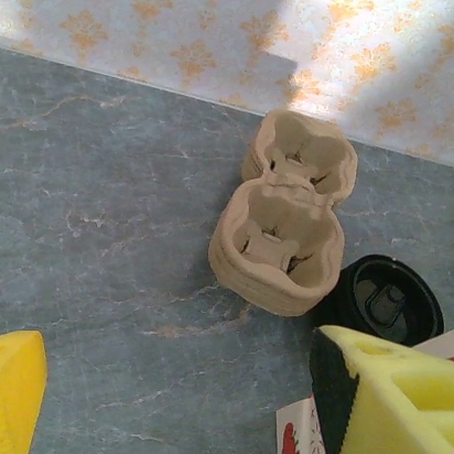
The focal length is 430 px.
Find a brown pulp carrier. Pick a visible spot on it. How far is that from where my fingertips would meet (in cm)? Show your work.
Where the fingertips would meet: at (175, 351), depth ≈ 9.4 cm
Brown pulp carrier: at (280, 217), depth ≈ 40.6 cm
Ahead = object depth − fingertip depth = 40.6 − 9.4 = 31.2 cm
Right of the fingertips ≈ 10.2 cm
Down from the fingertips ≈ -0.9 cm
Total distance = √(ahead² + right² + down²) = √(31.2² + 10.2² + (-0.9)²) = 32.8 cm
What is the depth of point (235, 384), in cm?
36.6
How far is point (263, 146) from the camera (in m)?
0.43
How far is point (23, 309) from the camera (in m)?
0.36
